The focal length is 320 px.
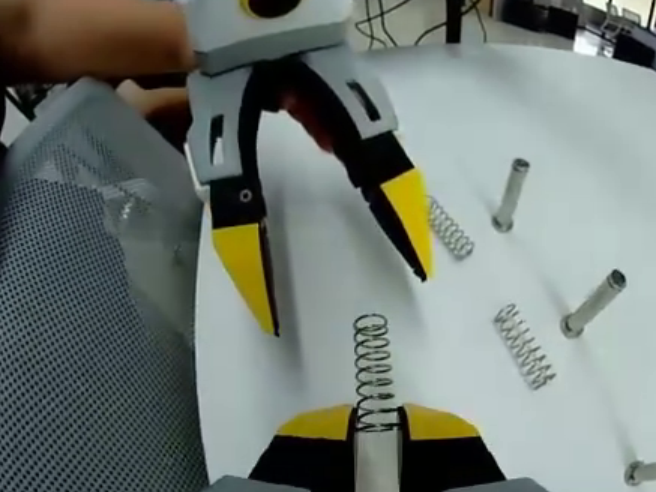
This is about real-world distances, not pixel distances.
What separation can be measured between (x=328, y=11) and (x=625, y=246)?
0.264 m

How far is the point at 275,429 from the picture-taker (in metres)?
0.150

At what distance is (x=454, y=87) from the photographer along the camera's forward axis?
1.164 feet

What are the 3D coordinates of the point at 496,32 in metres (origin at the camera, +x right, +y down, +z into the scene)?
(2.065, -2.883, 3.053)

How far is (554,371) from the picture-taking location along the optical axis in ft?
0.446

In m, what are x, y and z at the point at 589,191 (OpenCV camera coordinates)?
(0.231, -0.055, 0.213)

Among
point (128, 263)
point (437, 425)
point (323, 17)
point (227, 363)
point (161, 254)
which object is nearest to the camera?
point (437, 425)

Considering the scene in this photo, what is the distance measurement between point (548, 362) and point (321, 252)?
0.533 feet

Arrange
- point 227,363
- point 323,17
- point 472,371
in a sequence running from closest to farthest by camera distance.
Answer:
point 323,17 < point 472,371 < point 227,363

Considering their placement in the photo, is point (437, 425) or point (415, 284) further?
point (415, 284)

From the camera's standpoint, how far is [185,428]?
186mm

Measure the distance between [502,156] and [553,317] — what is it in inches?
6.41

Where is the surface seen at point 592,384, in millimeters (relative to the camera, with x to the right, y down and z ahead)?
(150, 79, 123)

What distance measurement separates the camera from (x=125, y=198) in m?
0.230

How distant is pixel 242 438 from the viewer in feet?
0.490

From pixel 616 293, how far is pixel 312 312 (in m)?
0.172

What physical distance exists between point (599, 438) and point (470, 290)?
0.126 metres

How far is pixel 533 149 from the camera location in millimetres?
257

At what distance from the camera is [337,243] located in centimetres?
22.2

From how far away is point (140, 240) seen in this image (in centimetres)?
23.3

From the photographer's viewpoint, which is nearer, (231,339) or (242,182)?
(242,182)

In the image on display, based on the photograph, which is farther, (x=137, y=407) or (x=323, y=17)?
(x=137, y=407)

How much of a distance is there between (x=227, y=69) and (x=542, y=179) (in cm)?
25.6
